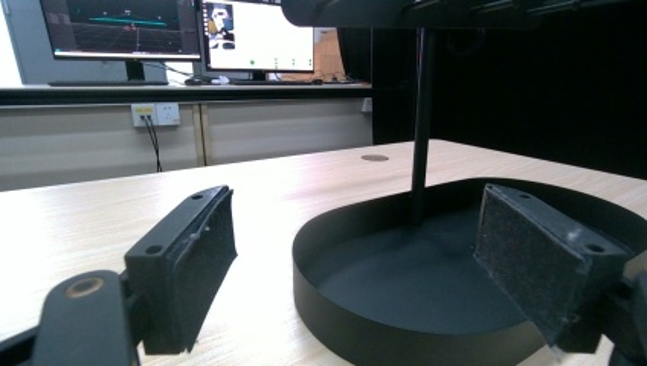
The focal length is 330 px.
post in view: Yes.
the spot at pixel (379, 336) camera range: 150 millimeters.
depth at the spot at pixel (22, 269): 242 millimeters.
